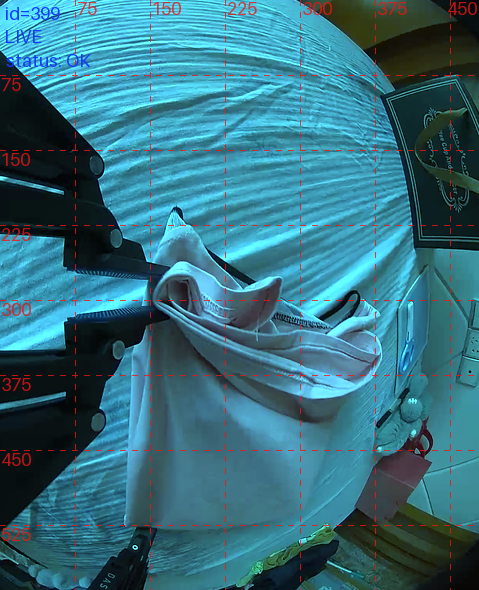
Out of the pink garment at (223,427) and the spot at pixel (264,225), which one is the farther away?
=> the spot at pixel (264,225)
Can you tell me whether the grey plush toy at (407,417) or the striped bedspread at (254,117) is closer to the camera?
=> the striped bedspread
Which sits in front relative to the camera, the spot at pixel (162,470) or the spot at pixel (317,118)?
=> the spot at pixel (162,470)
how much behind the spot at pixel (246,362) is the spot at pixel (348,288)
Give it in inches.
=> 4 inches
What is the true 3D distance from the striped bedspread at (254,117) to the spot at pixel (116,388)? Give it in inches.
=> 9 inches
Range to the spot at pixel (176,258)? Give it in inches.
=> 5 inches
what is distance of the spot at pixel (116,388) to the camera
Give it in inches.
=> 5 inches
